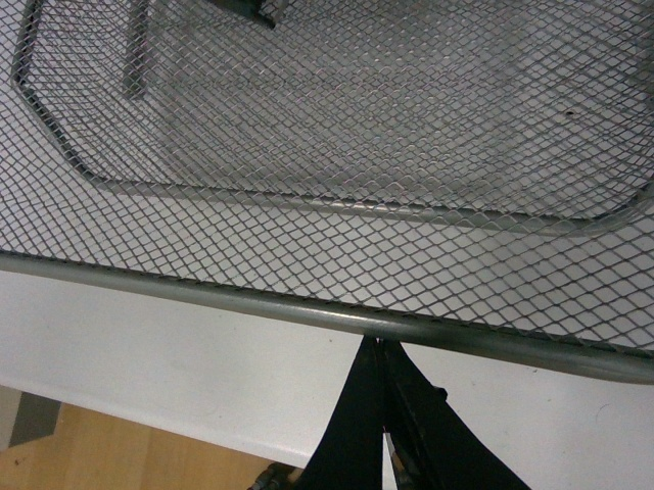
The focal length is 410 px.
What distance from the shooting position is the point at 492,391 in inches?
6.61

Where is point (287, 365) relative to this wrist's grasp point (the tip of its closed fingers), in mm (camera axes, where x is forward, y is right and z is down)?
(99, -27, 35)

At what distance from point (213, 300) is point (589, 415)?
0.499 ft

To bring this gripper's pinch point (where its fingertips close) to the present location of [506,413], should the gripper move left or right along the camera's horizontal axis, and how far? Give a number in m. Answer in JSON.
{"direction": "right", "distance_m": 0.065}

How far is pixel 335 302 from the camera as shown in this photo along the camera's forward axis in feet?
0.301

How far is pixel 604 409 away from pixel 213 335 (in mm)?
178

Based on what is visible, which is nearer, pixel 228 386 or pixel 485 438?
pixel 485 438

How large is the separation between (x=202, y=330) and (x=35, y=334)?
0.406 ft

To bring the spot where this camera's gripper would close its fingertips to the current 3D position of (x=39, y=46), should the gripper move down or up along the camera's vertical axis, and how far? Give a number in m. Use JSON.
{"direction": "up", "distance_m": 0.094}

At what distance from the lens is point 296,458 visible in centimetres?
19.4

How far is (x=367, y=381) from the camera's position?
7.9cm

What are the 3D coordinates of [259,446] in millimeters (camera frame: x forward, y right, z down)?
(201, -34, 98)

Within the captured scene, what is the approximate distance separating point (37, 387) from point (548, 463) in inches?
10.95

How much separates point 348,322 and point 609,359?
49 mm

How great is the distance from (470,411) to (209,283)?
12.9cm

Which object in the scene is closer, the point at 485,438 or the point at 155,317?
the point at 485,438

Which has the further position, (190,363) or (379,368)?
(190,363)

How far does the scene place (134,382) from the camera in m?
0.226

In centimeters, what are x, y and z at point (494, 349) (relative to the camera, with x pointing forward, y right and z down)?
(8.1, 3.3, 2.0)

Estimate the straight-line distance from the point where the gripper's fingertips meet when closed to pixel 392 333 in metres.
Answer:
0.015

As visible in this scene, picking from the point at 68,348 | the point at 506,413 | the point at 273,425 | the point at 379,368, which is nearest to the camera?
the point at 379,368

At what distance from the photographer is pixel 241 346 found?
0.208 metres

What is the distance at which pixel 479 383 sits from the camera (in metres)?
0.170

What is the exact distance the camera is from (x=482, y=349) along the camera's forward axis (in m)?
0.082

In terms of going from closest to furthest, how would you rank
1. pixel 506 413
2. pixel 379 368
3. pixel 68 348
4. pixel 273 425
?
pixel 379 368, pixel 506 413, pixel 273 425, pixel 68 348

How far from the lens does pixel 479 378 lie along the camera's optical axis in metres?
0.170

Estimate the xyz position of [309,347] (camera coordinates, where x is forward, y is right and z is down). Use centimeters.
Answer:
(19.7, -0.9, 4.7)
